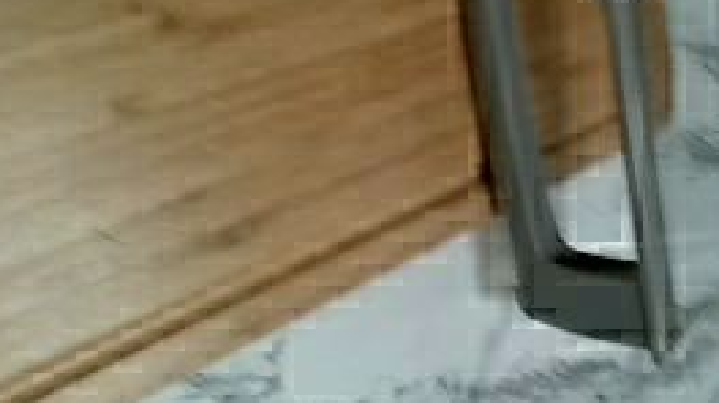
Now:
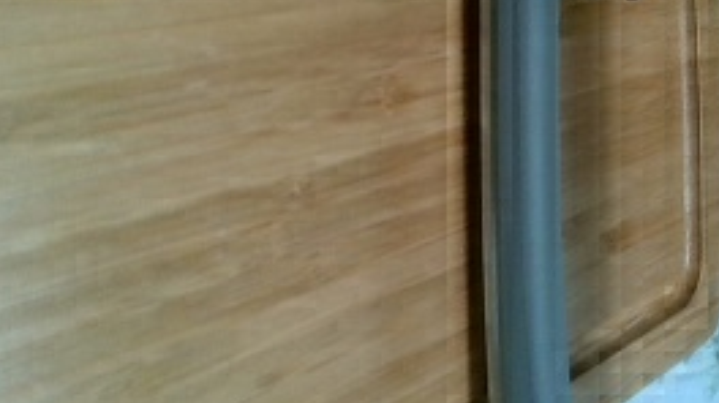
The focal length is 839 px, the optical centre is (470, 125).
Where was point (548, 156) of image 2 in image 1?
[504, 17]
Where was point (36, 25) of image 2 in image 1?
out of view
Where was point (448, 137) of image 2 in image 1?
[449, 15]
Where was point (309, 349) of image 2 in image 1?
[386, 127]
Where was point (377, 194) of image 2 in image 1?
[411, 48]
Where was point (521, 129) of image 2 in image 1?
[486, 4]
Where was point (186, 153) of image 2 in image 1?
[312, 32]
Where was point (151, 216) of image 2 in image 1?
[300, 62]
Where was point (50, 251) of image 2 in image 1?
[260, 78]
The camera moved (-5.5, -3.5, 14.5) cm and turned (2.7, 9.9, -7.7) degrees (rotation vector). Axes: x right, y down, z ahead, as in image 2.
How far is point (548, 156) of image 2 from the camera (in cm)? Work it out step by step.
Same point in image 1: (504, 17)
Lens distortion: small
Without the rotation = (504, 17) rotated by (-2.7, -9.9, 7.7) degrees = (371, 52)
Disparity in x = 371 − 548 = -177 px
Pixels from centre = 371 − 470 = -99 px
Depth = (focal length × move right − pixels from centre × move ahead) ÷ disparity = (839 × (-5.5) − (-99) × 14.5) ÷ (-177) = (-4614.5 − (-1435.5)) ÷ (-177) = -3179 ÷ (-177) = 18.0 cm
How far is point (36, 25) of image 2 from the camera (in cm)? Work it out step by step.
Same point in image 1: out of view, so can't triangulate
Depth by eye ≈ 12.4 cm
